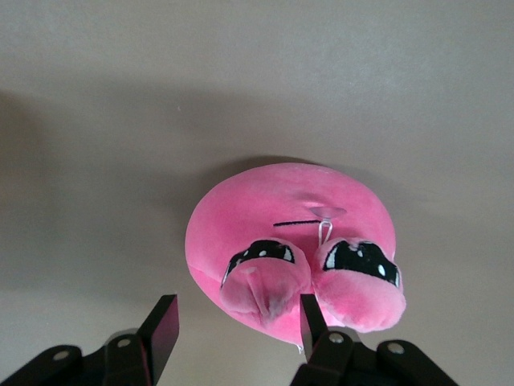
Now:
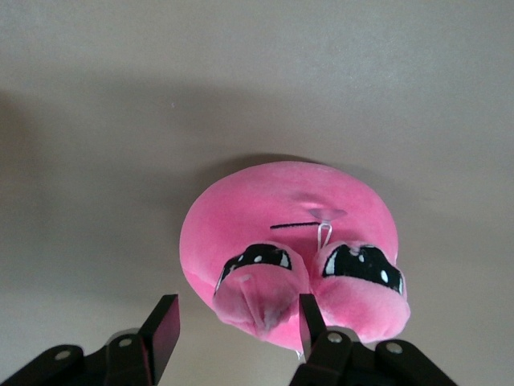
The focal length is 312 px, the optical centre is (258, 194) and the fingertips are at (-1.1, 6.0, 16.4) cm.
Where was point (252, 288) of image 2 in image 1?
[258, 279]
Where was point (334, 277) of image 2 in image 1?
[334, 270]
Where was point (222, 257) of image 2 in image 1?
[227, 253]
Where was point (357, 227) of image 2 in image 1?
[356, 225]
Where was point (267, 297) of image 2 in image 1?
[272, 287]
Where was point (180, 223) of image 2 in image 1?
[185, 222]
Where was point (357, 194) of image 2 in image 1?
[357, 194]
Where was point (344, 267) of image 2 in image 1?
[343, 261]
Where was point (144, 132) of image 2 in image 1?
[151, 134]
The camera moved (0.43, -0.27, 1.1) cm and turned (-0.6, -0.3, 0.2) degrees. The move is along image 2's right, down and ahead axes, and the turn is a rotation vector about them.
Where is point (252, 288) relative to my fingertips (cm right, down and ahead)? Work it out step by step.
Same point in image 1: (258, 279)
Lens distortion: small, but the parallax is too slight for a reliable depth
Estimated depth ≈ 16.3 cm
Right of the camera = (x − centre x) × depth / focal length = (252 − 258) × 16.3 / 312 = -0.3 cm
Down from the camera = (y − centre y) × depth / focal length = (288 − 194) × 16.3 / 312 = 4.9 cm
From the fingertips = (right, down, depth) − fingertips = (-0.3, 4.9, 16.3) − (-1.1, 6.0, 16.4) = (0.8, -1.1, -0.1) cm
Between the fingers? maybe
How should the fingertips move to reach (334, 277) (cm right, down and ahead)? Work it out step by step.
Same point in image 1: (334, 270)
Lens distortion: small, but the parallax is too slight for a reliable depth
Estimated depth ≈ 17.1 cm
Right of the camera = (x − centre x) × depth / focal length = (334 − 258) × 17.1 / 312 = 4.2 cm
Down from the camera = (y − centre y) × depth / focal length = (277 − 194) × 17.1 / 312 = 4.5 cm
From the fingertips = (right, down, depth) − fingertips = (4.2, 4.5, 17.1) − (-1.1, 6.0, 16.4) = (5.3, -1.5, 0.7) cm
Between the fingers? no
